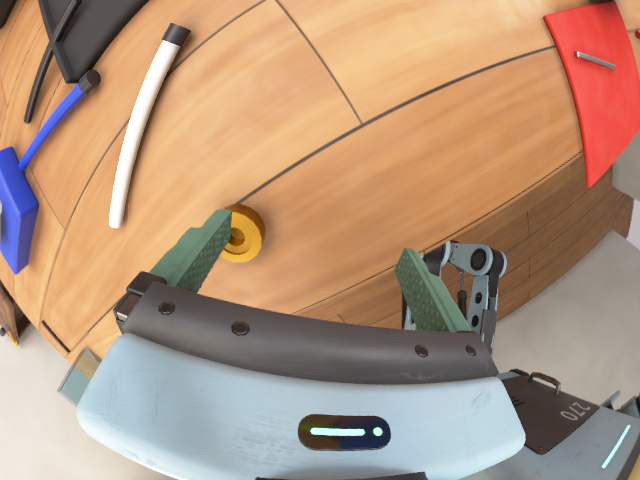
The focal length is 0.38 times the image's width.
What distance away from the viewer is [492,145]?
17.1 centimetres

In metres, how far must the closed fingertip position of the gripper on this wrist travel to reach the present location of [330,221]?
0.059

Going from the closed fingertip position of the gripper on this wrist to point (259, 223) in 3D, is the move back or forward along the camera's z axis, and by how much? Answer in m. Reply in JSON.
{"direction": "forward", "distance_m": 0.045}

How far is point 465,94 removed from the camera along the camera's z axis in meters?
0.152

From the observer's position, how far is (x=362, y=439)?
1.42 inches

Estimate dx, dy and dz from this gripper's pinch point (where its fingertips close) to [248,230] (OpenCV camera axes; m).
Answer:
(-0.057, -0.010, 0.042)

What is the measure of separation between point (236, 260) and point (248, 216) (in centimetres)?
4.3

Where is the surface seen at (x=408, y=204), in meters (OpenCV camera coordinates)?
(0.076, -0.031, 0.201)

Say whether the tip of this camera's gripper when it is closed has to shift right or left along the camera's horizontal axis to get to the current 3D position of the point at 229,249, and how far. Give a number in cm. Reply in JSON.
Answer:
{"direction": "left", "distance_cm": 7.8}

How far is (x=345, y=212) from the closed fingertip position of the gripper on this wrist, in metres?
0.061

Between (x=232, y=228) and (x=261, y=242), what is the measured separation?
0.033 metres

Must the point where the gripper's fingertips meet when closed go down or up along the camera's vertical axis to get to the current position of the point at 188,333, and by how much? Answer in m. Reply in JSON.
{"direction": "down", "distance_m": 0.020}

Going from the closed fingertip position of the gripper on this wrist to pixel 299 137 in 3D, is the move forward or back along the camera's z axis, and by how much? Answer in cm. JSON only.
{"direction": "forward", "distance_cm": 2.2}

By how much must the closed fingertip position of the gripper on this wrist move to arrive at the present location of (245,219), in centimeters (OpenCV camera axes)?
(-5.8, -1.8, 3.4)

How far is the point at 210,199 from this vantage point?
197 mm

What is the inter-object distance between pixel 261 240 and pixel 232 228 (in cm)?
3.3

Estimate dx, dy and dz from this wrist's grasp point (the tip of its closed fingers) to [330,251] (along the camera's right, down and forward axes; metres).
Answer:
(0.011, 0.009, 0.070)

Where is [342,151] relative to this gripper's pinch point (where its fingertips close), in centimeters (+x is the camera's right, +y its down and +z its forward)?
(1.8, -7.0, 2.7)

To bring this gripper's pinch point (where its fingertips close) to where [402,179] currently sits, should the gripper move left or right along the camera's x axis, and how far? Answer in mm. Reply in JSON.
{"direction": "right", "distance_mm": 69}

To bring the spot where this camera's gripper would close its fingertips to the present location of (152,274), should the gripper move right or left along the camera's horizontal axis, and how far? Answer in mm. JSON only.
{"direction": "left", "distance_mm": 59}
